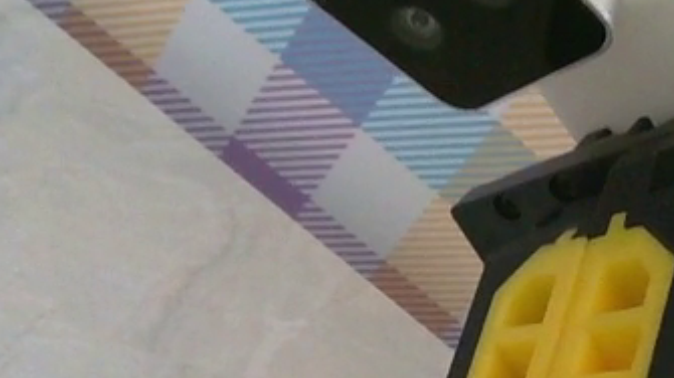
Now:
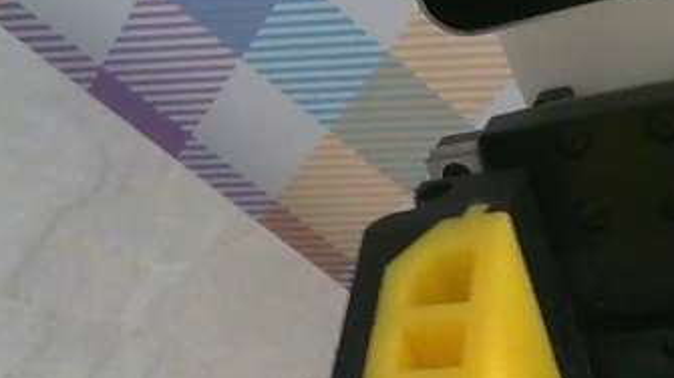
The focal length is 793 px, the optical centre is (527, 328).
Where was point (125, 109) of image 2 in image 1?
[251, 174]
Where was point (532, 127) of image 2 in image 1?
moved
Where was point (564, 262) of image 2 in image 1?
moved
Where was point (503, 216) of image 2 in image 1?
moved
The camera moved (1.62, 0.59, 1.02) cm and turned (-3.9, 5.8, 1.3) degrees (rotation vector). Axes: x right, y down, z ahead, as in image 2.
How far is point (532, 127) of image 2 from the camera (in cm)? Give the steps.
In image 1: it moved, so can't triangulate
Depth ≈ 13.4 cm
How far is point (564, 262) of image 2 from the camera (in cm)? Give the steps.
In image 1: it moved, so can't triangulate
Depth ≈ 15.0 cm
